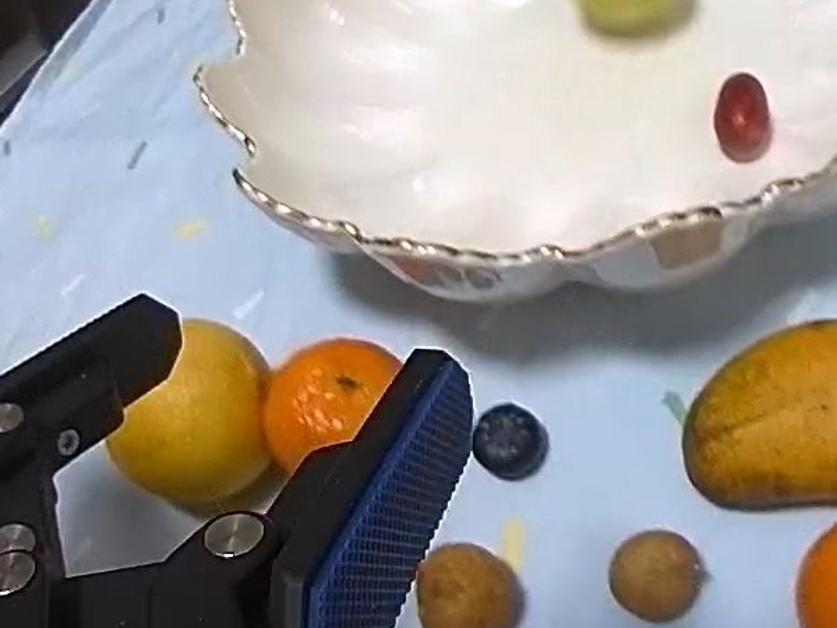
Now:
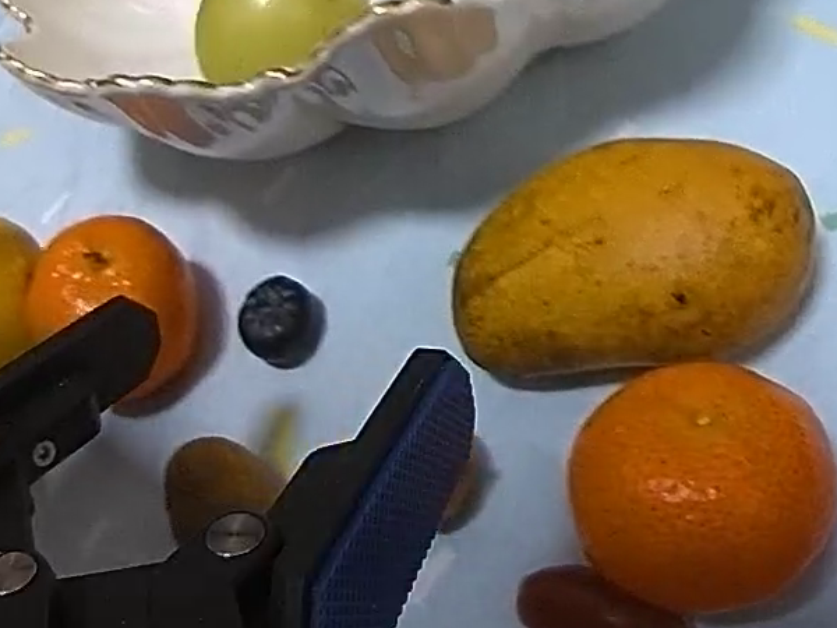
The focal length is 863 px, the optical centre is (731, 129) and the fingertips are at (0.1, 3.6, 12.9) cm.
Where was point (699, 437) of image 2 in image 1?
out of view
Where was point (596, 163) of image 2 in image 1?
[815, 342]
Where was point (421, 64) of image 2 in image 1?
[680, 255]
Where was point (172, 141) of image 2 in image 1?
[418, 283]
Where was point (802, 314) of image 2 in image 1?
out of view
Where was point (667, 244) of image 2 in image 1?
out of view
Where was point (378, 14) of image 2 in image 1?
[663, 225]
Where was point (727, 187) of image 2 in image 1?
out of view
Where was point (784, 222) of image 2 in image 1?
out of view
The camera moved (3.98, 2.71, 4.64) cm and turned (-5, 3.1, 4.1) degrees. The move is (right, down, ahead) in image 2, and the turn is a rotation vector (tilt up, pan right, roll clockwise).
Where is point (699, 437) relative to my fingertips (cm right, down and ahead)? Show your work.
Same point in image 1: out of view, so can't triangulate
Depth by eye ~ 12.9 cm
Right of the camera ~ -0.5 cm
Down from the camera ~ 4.8 cm
From the fingertips = (right, down, depth) - fingertips = (-0.5, 4.8, 12.9) - (0.1, 3.6, 12.9) = (-0.6, 1.2, 0.0) cm
Would the fingertips close on that exact spot? maybe
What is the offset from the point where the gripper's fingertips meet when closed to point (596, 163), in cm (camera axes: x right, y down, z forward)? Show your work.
Same point in image 1: (815, 342)
Lens distortion: small
With the camera's turn undone = (815, 342) rotated by (5, -3.1, -4.1) degrees = (779, 258)
Disparity in x = 779 - 596 = 183 px
Pixels from centre = 779 - 731 = 48 px
Depth = (focal length * move right - pixels from centre * move ahead) / disparity = (863 * 3.98 - 48 * 4.64) / 183 = (3434.74 - 222.72) / 183 = 3212.02 / 183 = 17.6 cm
Right of the camera = (x - centre x) * depth / focal length = (596 - 731) * 17.6 / 863 = -2.8 cm
Down from the camera = (y - centre y) * depth / focal length = (163 - 129) * 17.6 / 863 = 0.7 cm
From the fingertips = (right, down, depth) - fingertips = (-2.8, 0.7, 17.6) - (0.1, 3.6, 12.9) = (-2.9, -2.9, 4.7) cm
Would the fingertips close on that exact spot? no
